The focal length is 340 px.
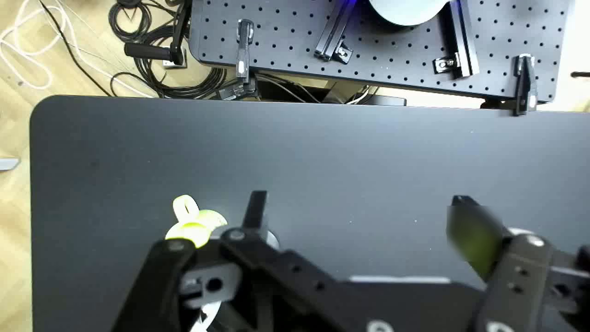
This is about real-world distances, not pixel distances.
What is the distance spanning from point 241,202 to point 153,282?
0.52m

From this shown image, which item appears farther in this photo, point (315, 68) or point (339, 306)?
point (315, 68)

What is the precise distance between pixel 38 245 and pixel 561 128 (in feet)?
3.17

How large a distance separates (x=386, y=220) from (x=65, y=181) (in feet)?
1.89

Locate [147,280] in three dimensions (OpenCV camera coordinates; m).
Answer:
(-0.041, 0.031, 0.092)

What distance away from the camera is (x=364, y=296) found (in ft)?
0.27

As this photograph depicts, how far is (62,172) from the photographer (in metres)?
0.59

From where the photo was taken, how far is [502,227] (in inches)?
5.11

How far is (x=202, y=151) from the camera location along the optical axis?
1.966ft

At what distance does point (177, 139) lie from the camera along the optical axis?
0.60 m

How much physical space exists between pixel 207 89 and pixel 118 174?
27.97 inches

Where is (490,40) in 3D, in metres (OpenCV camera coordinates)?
(0.344, -0.226, 0.602)

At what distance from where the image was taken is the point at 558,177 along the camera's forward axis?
630 mm

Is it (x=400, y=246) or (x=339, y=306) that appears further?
(x=400, y=246)

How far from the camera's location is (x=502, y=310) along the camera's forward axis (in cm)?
7.5

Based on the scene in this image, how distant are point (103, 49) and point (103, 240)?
98.5 centimetres

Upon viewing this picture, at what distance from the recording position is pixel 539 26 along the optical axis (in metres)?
0.60

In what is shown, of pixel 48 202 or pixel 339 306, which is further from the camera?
pixel 48 202

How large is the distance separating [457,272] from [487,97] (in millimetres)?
330

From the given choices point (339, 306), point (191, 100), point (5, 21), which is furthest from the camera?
point (5, 21)

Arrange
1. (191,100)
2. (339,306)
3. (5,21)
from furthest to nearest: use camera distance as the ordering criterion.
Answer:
(5,21) → (191,100) → (339,306)

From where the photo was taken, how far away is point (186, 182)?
602 millimetres

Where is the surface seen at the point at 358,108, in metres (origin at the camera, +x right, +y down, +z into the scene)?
(0.111, -0.107, 0.609)
